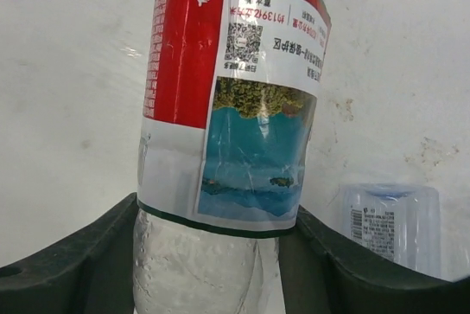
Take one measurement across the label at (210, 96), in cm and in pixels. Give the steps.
Physical size ≈ 4.4 cm
Edge pixels: (146, 89), (314, 108)
Size in the image = √((314 − 146)² + (108 − 89)²) = 169 px
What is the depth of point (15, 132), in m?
0.279
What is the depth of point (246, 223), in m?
0.093
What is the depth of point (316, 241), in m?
0.095
